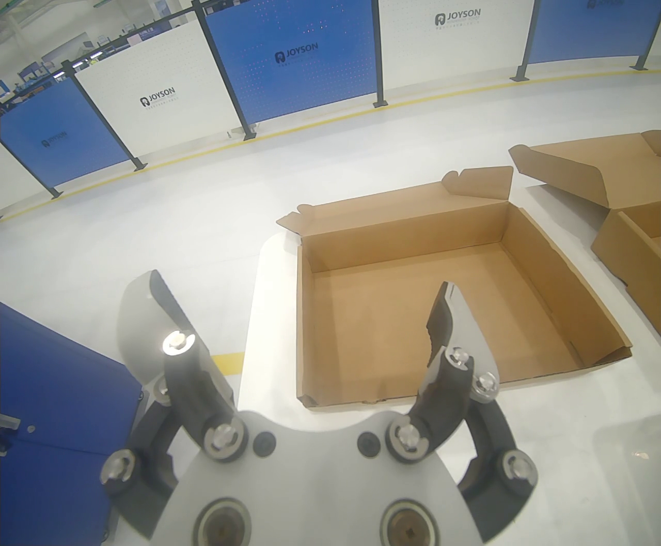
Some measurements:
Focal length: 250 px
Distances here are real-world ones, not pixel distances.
Between the spot at pixel (158,72) and the spot at pixel (198,200), the distance is 4.7 feet.
Of the spot at pixel (218,143) and the spot at pixel (477,111), the one nearer the lens is the spot at pixel (477,111).
The additional distance from the camera to the spot at pixel (109,130), beyond the spot at pixel (62,389), is 6.3 feet.
Relative to the camera, the spot at pixel (427,69) sits at a depth of 7.8 feet.
Between the spot at pixel (477,111) and the spot at pixel (109,130), the distance is 12.6 feet.
